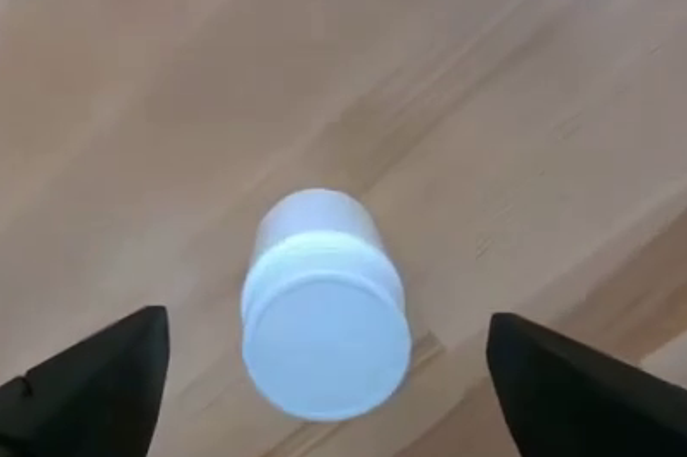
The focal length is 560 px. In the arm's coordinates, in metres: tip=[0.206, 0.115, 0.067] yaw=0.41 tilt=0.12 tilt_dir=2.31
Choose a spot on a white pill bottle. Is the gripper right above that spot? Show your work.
White pill bottle: pixel (323, 308)
Spot straight below the gripper: (337, 328)
Error right in the image ≈ -0.002 m
Error up in the image ≈ 0.004 m
Image right, in the arm's axes = (cos(yaw), sin(yaw)) = (cos(0.41), sin(0.41)) = (0.917, 0.399)
Image up, in the arm's axes = (-sin(yaw), cos(yaw)) = (-0.399, 0.917)
Move = error right * image right + error up * image up = -0.002 * (0.917, 0.399) + 0.004 * (-0.399, 0.917) = (-0.003, 0.003) m
Goal = tip + move = (0.206, 0.115) + (-0.003, 0.003) = (0.203, 0.118) m
Distance to move = sqrt((-0.003)^2 + 0.003^2) = 0.004 m
Lined up (within 0.02 m)? 0.004 < 0.02, so yes
